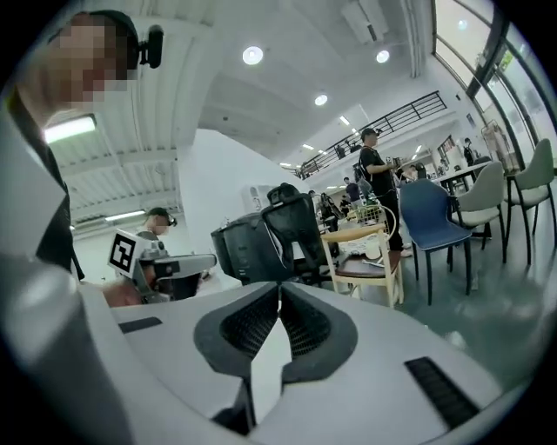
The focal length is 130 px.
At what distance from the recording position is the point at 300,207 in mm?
1067

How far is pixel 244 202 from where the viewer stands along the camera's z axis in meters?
3.013

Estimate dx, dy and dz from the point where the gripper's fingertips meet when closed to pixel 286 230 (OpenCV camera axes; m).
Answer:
(0.080, 0.062, 1.106)

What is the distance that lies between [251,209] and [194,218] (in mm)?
1473

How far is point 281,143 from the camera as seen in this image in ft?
21.348

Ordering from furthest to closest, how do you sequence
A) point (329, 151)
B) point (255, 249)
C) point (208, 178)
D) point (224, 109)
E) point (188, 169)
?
point (329, 151), point (224, 109), point (208, 178), point (188, 169), point (255, 249)

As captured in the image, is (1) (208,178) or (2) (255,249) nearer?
(2) (255,249)

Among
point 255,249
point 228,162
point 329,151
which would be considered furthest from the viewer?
point 329,151

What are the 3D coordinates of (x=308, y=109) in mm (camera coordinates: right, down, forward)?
(1366, -5002, 4981)

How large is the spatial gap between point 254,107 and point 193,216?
17.656 ft

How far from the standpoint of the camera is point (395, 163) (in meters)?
1.010

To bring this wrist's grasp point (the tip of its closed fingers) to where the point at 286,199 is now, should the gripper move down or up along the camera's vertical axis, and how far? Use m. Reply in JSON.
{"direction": "up", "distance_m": 0.208}

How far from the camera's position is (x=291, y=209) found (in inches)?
43.73

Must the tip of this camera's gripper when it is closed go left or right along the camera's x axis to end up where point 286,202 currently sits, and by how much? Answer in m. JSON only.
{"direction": "right", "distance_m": 0.072}

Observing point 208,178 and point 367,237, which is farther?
point 208,178

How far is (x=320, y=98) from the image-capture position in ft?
12.691

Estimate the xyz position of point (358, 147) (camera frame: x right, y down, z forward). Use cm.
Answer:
(330.6, -297.0, 462.2)

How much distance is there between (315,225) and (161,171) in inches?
125.02

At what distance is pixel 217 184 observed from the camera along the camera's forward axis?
261.5cm

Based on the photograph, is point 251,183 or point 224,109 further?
point 224,109

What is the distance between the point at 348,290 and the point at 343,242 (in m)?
0.526

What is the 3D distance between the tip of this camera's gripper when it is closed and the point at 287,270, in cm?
164.7

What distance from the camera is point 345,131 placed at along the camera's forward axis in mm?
5058

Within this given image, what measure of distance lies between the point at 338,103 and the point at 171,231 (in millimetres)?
8045

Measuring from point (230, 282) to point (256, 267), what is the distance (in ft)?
1.397

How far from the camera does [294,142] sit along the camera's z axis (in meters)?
6.161

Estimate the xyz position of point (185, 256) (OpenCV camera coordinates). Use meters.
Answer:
(-0.150, 0.062, 0.182)
